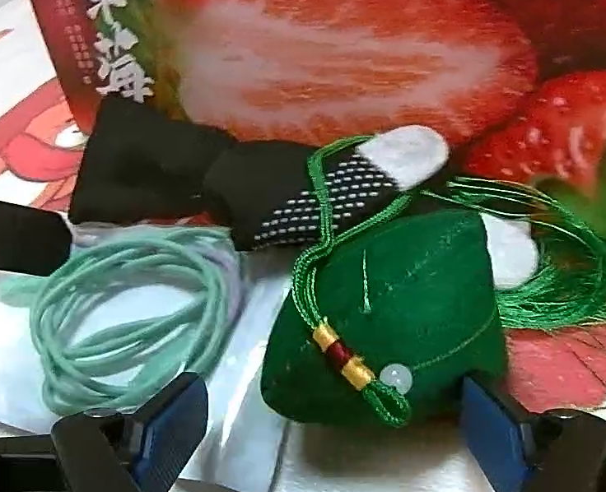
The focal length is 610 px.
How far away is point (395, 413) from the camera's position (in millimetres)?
151

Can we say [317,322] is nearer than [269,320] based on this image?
Yes

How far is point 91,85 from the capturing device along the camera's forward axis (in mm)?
314

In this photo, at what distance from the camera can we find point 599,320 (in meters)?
0.200

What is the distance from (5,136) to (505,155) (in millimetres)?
325

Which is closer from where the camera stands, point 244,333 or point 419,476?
point 419,476

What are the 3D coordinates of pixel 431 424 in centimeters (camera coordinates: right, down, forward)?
(4.0, 5.6, 18.4)

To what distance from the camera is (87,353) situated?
21.8 centimetres

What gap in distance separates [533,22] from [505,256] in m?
0.083

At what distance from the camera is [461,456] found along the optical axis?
0.174m

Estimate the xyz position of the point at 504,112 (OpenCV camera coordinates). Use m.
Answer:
(0.072, -0.048, 0.210)

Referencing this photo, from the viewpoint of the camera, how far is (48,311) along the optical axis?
0.236 metres

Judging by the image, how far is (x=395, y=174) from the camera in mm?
217

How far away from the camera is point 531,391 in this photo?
0.186 meters

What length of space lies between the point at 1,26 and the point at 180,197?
468 mm

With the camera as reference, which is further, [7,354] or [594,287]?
[7,354]

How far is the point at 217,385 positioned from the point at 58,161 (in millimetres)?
204
